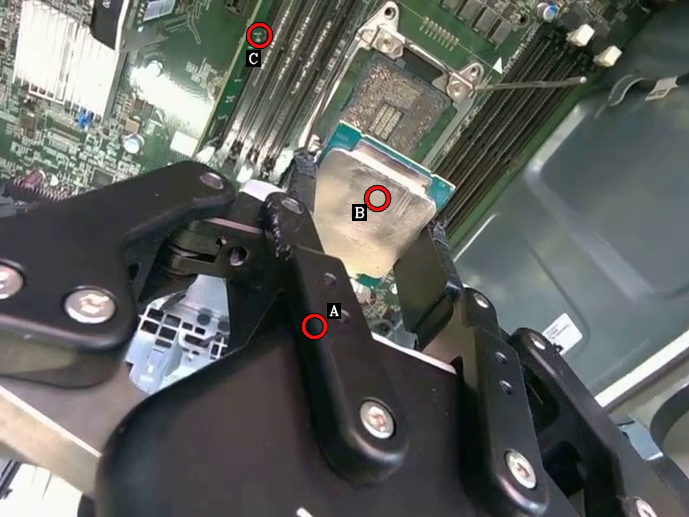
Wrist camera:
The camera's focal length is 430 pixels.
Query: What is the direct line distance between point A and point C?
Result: 0.18 metres
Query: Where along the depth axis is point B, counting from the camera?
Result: 0.14 metres
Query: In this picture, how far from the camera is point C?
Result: 0.20 metres
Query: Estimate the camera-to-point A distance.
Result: 0.08 metres
